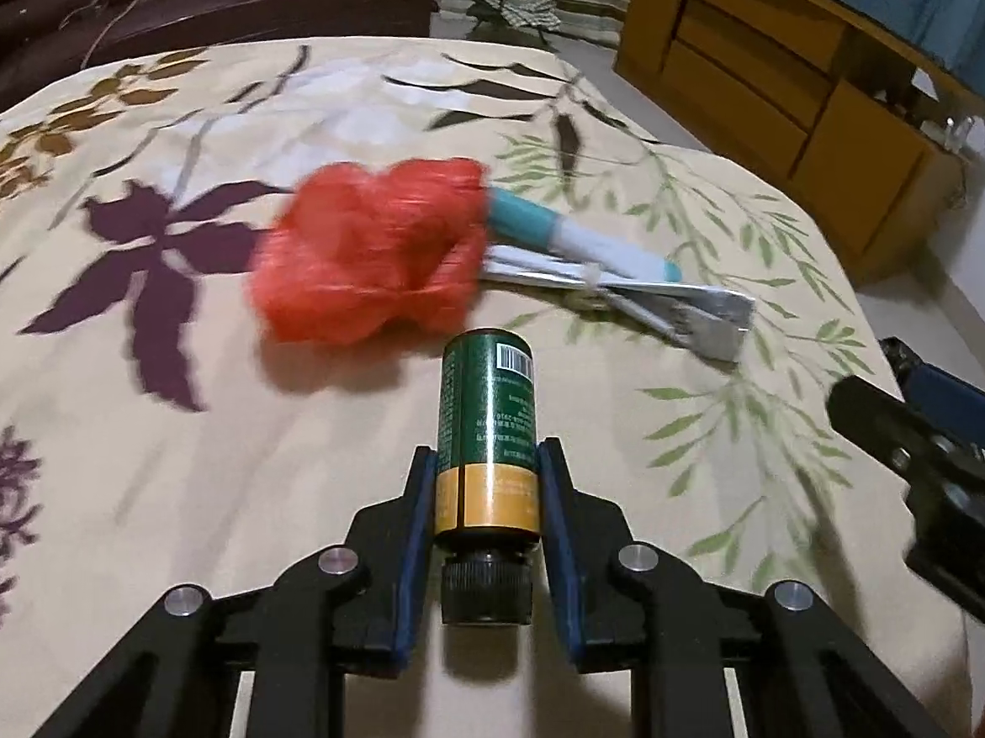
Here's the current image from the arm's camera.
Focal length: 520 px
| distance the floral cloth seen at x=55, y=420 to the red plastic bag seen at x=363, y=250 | 12 cm |
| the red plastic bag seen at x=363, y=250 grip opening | 5 cm |
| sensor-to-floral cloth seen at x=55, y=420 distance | 13 cm |
